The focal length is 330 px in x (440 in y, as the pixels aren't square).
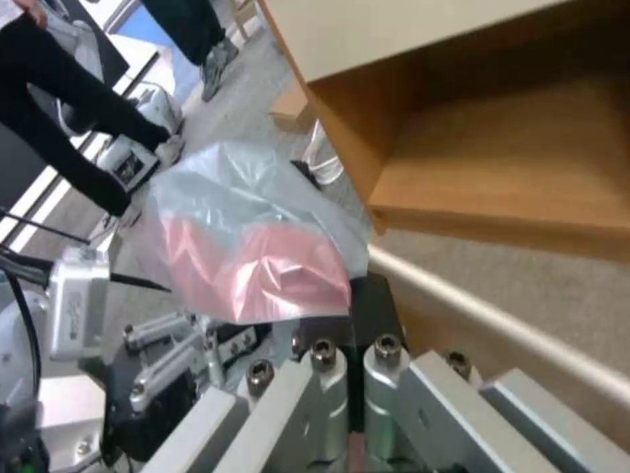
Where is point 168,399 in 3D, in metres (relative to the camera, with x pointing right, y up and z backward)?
(-0.094, -0.078, -0.205)

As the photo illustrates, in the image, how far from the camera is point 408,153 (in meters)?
0.62

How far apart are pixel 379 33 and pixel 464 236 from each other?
295 millimetres

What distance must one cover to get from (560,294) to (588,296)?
2.8cm

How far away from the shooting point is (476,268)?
1.647ft

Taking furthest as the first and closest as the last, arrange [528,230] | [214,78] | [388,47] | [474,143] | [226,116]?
[214,78]
[226,116]
[474,143]
[528,230]
[388,47]

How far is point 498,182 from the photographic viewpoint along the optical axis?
47.3 cm

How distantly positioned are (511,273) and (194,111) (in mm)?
2020

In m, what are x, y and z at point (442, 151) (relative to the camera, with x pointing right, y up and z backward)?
(0.226, 0.112, -0.568)

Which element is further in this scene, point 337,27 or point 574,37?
point 574,37

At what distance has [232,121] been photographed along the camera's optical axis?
1.54 metres

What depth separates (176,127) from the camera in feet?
6.65

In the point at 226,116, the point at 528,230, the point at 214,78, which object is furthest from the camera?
the point at 214,78

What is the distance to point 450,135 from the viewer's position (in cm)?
57.6

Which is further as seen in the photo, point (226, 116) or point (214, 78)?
point (214, 78)

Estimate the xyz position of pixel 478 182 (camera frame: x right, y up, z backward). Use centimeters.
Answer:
(25.1, 6.3, -49.3)

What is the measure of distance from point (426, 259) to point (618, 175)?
0.26 m

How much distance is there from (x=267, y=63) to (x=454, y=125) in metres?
1.29

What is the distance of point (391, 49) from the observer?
0.37 meters

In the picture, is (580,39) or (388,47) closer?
(388,47)

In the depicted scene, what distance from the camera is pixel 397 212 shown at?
22.41 inches

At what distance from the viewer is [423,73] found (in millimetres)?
716

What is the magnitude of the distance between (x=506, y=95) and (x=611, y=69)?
0.437 feet
